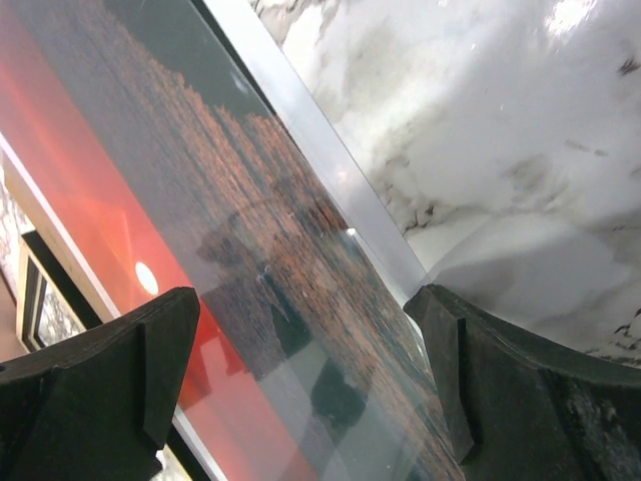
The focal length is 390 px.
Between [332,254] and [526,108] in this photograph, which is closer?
[526,108]

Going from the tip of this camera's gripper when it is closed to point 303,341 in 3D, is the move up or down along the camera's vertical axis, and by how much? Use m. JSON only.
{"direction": "down", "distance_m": 0.031}

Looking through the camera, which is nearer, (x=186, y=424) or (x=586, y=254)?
(x=586, y=254)

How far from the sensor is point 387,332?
169 millimetres

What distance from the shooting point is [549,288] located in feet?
0.411

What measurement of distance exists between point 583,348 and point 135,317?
13.9 centimetres

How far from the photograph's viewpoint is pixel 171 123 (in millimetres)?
194

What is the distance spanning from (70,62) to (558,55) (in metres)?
0.245

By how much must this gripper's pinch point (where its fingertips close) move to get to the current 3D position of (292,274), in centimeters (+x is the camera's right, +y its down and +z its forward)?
(-0.8, -0.5, 3.7)

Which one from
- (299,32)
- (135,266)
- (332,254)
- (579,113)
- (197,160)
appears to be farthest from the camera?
(135,266)

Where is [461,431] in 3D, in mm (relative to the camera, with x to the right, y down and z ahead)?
(38, 51, 106)

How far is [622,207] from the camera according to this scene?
105 millimetres

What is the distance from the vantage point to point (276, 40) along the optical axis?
146 millimetres

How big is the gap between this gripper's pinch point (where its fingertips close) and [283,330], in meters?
0.068

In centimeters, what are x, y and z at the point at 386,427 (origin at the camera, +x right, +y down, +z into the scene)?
(3.1, 9.2, 19.5)

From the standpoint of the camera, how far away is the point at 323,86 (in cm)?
14.3

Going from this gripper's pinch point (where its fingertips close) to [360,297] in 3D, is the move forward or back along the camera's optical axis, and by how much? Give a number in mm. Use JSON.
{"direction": "forward", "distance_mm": 21}

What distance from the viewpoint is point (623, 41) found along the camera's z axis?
0.305ft

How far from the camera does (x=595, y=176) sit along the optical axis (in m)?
0.106

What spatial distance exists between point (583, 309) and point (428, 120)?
0.252 feet

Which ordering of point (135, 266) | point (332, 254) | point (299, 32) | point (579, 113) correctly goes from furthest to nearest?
1. point (135, 266)
2. point (332, 254)
3. point (299, 32)
4. point (579, 113)

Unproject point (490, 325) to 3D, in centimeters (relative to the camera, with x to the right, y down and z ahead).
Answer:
(4.2, 2.1, 9.8)

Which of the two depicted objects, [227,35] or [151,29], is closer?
[227,35]

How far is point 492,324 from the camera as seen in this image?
0.099 m

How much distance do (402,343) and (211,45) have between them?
0.482ft

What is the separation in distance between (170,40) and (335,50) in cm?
8.3

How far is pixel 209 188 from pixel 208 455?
0.879 feet
